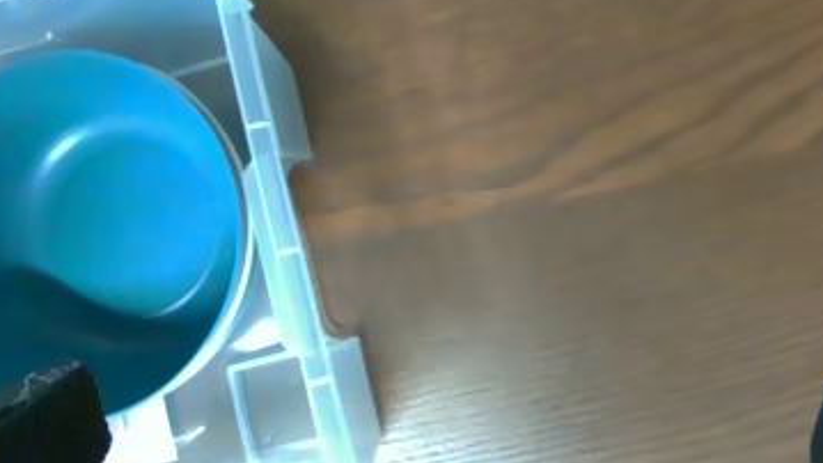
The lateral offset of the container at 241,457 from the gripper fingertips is 4.6 inches left.
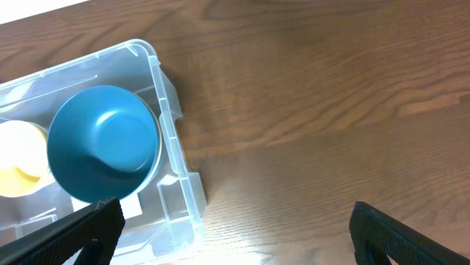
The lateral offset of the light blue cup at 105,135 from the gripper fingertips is 8.4 inches left.
